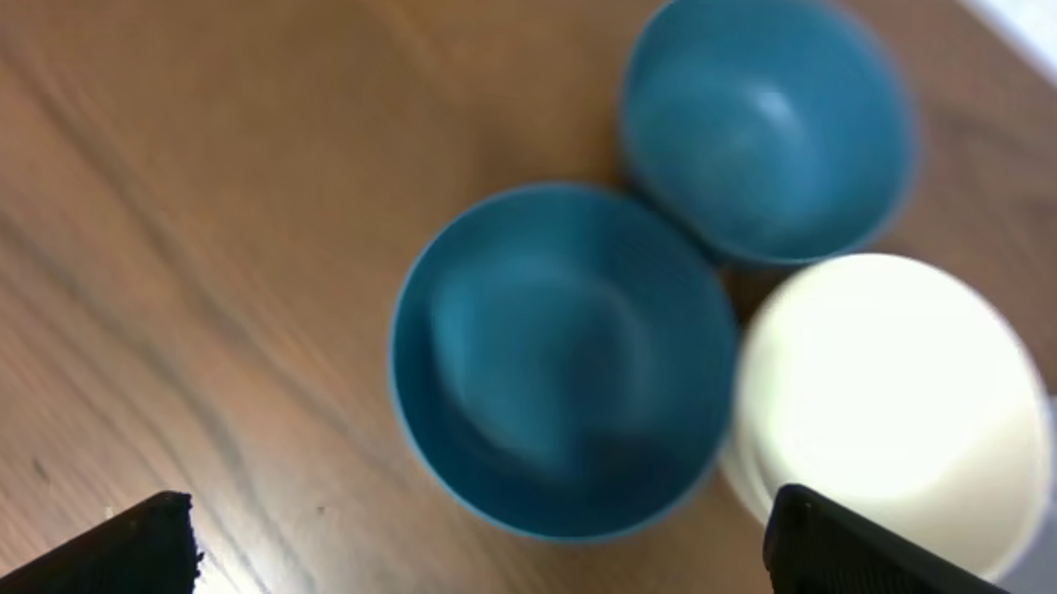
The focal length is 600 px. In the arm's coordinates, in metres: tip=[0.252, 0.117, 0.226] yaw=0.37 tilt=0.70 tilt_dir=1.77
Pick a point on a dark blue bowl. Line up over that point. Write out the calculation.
Dark blue bowl: pixel (563, 352)
Spot straight below the gripper: (403, 470)
Error right in the picture: about 0.089 m
Error up in the picture: about 0.065 m
Picture right, in the arm's axes = (cos(yaw), sin(yaw)) = (cos(0.37), sin(0.37)) = (0.932, 0.362)
Picture up, in the arm's axes = (-sin(yaw), cos(yaw)) = (-0.362, 0.932)
Move = error right * picture right + error up * picture up = 0.089 * (0.932, 0.362) + 0.065 * (-0.362, 0.932) = (0.059, 0.093) m
Target = tip + move = (0.252, 0.117) + (0.059, 0.093) = (0.311, 0.210) m
Distance to move = sqrt(0.059^2 + 0.093^2) = 0.110 m
Already lined up (within 0.02 m)? 0.110 >= 0.02, so no
